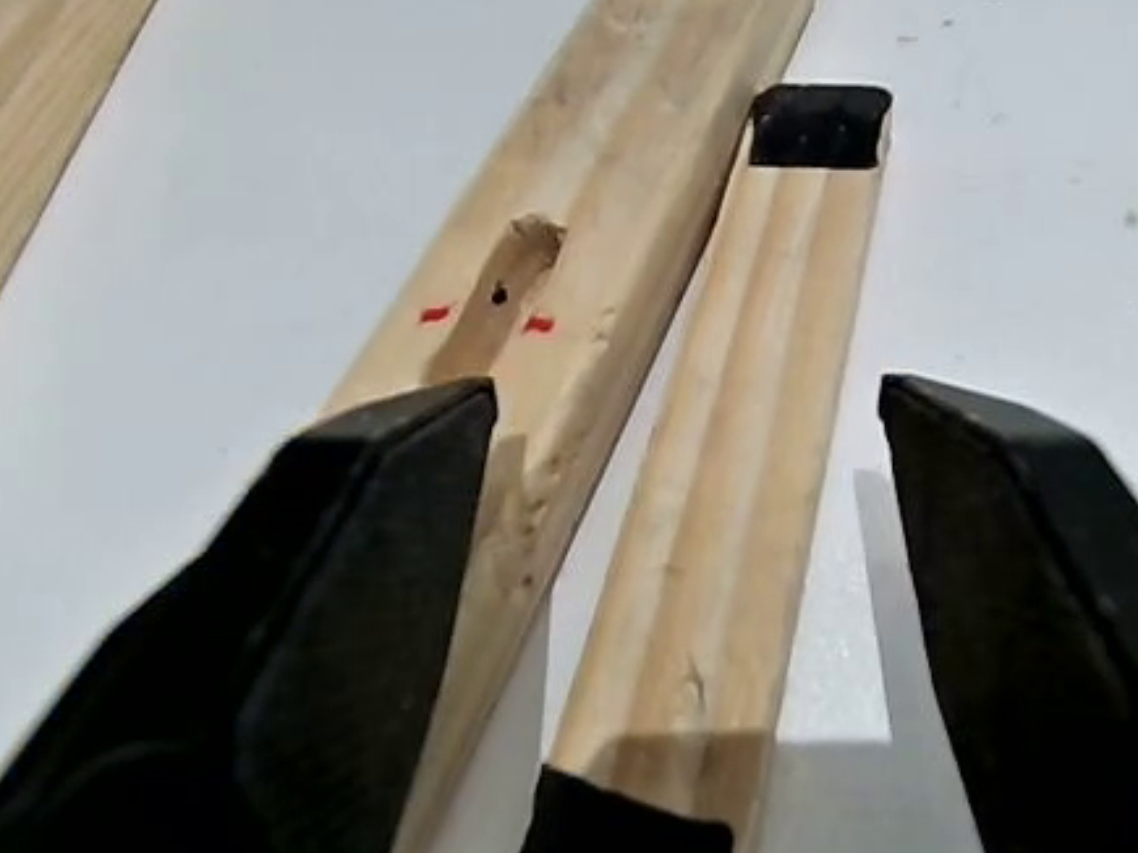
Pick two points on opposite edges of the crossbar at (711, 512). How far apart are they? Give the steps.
Physical size ≈ 2.4 cm
Edges: (633, 493), (811, 537)
Apparent size = √((811 − 633)² + (537 − 493)²) = 183 px
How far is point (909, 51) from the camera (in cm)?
15.8
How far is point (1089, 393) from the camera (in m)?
0.115
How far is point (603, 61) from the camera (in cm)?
14.4
